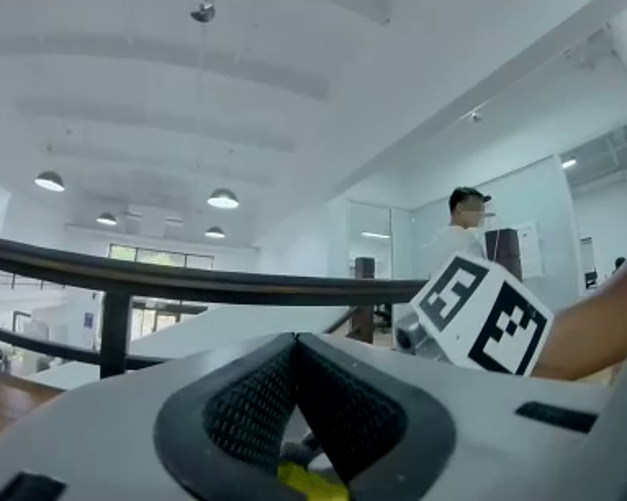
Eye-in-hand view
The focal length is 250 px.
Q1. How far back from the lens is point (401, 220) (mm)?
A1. 4838 mm

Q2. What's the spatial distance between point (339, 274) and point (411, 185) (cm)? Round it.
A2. 236 cm

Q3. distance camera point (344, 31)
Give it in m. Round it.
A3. 2.41 m

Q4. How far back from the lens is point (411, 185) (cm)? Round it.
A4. 468 cm

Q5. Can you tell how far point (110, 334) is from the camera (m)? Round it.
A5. 0.48 m

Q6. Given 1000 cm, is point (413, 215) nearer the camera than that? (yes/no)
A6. yes

